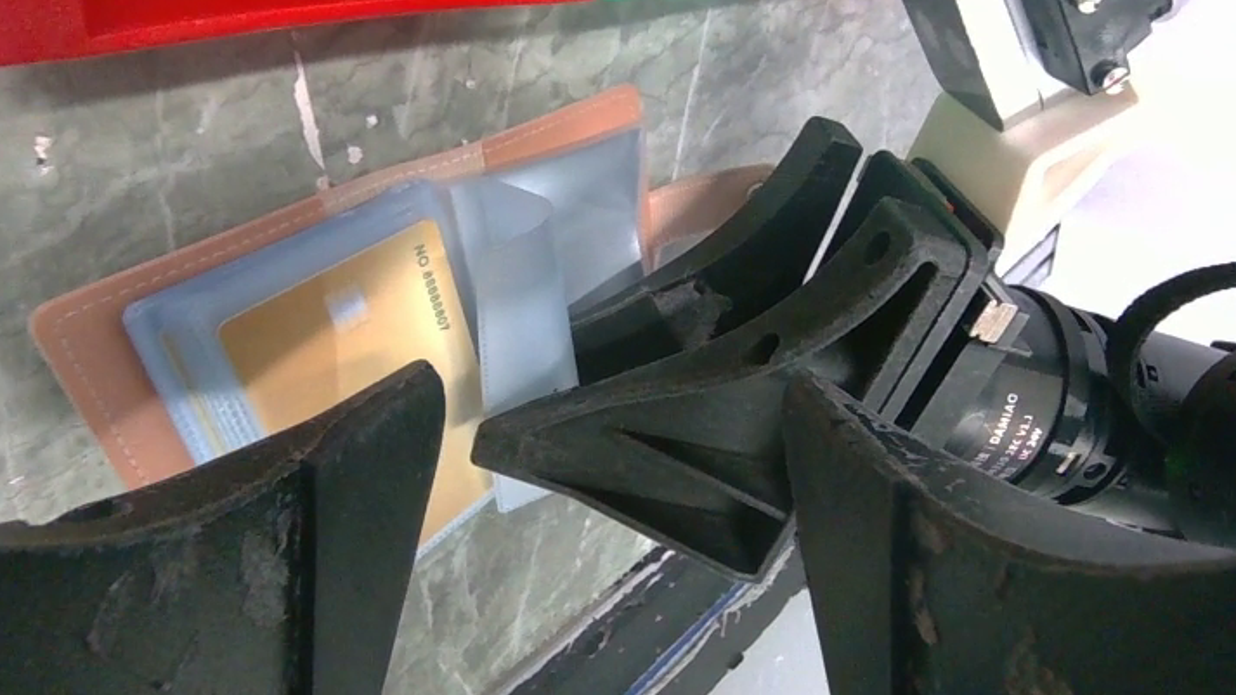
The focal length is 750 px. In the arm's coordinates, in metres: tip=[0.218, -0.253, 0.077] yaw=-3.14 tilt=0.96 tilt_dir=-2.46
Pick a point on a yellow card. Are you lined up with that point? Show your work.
Yellow card: at (368, 318)
Going straight down, the gripper lands at: (441, 302)
Gap right in the picture ~ -0.019 m
Gap up in the picture ~ 0.001 m
Picture right, in the arm's axes = (cos(yaw), sin(yaw)) = (cos(-3.14), sin(-3.14)) = (-1.000, -0.002)
Picture up, in the arm's axes = (-sin(yaw), cos(yaw)) = (0.002, -1.000)
Move = gap right * picture right + gap up * picture up = -0.019 * (-1.000, -0.002) + 0.001 * (0.002, -1.000) = (0.019, -0.001) m
Target = tip + move = (0.218, -0.253) + (0.019, -0.001) = (0.237, -0.254) m
Distance to move = sqrt(0.019**2 + (-0.001)**2) = 0.019 m
Lined up (within 0.02 m)? 0.019 < 0.02, so yes
